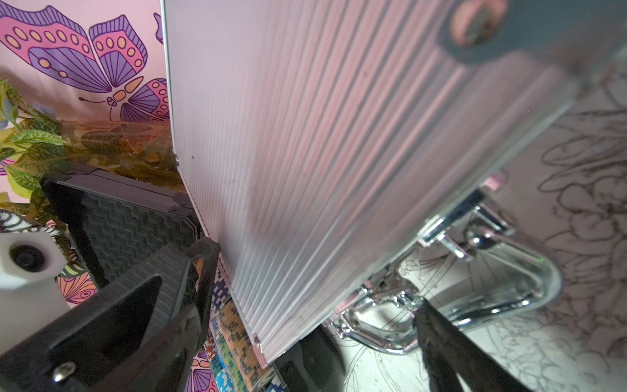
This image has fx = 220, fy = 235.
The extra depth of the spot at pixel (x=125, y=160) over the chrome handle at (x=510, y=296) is eleven inches.
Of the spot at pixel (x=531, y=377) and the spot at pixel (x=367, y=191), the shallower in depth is the spot at pixel (x=367, y=191).
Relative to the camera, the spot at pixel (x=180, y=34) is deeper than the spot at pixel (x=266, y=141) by two inches.
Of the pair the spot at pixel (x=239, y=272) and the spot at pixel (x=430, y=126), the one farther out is the spot at pixel (x=239, y=272).
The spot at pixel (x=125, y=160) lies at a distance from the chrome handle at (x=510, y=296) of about twenty inches.
